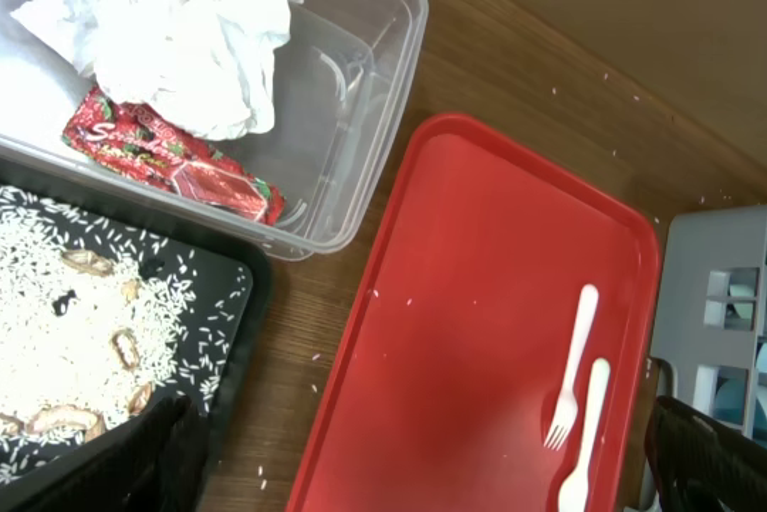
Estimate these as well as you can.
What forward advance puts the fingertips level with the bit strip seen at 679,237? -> I'd need a view that shows the bit strip, and this one doesn't.
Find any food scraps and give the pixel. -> 57,327
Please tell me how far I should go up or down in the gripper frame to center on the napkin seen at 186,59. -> 5.8 centimeters up in the tool frame.
